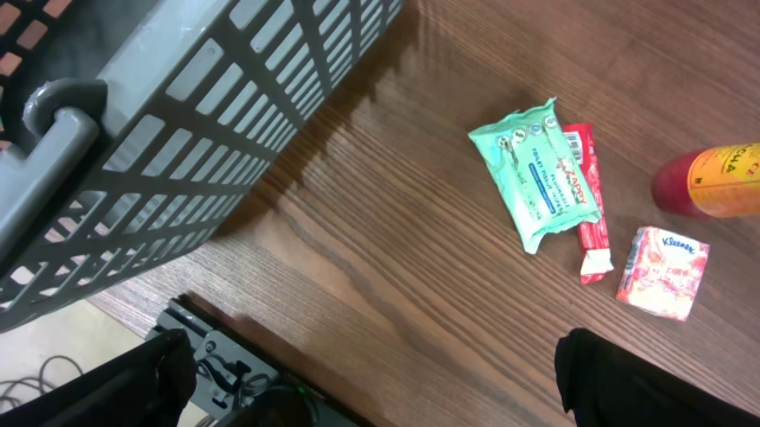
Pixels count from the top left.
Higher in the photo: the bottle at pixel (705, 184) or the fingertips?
the bottle at pixel (705, 184)

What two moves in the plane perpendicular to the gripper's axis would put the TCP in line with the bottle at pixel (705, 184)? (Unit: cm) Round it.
right: 26 cm / down: 4 cm

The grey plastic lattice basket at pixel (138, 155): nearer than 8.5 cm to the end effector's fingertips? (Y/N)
N

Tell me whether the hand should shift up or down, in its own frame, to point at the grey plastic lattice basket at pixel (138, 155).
up

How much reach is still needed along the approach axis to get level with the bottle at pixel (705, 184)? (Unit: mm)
216 mm

